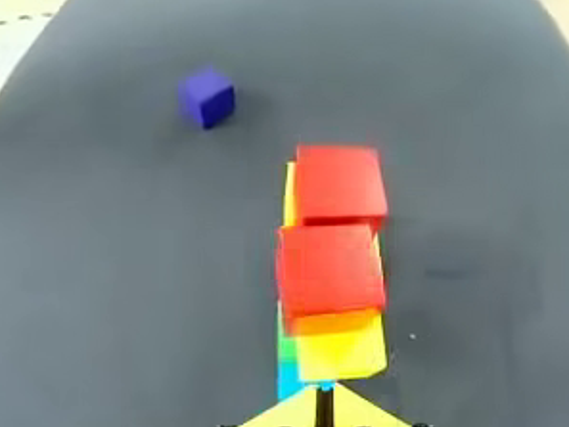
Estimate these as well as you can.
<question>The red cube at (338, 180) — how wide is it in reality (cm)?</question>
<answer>approx. 3.0 centimetres</answer>
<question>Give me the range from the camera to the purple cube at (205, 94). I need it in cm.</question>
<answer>approx. 26.5 centimetres</answer>
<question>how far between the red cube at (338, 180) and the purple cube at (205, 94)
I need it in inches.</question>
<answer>approx. 7.0 inches</answer>
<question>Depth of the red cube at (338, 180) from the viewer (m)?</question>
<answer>approx. 0.139 metres</answer>
